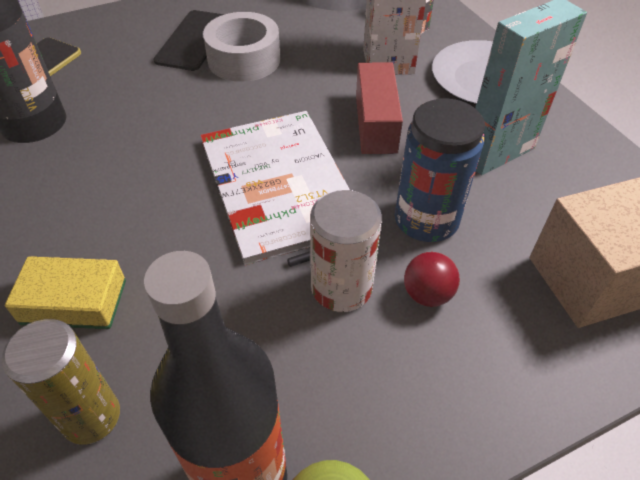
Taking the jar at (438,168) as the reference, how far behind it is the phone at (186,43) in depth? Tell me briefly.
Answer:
Looks like 0.335 meters.
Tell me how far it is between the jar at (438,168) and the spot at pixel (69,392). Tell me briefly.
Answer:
Straight line: 0.383 meters.
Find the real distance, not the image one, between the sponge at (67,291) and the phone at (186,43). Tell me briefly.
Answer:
Close to 0.489 meters.
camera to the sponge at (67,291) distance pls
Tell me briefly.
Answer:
Somewhere near 0.574 meters.
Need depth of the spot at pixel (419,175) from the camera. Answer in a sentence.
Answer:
I'd say 0.587 meters.
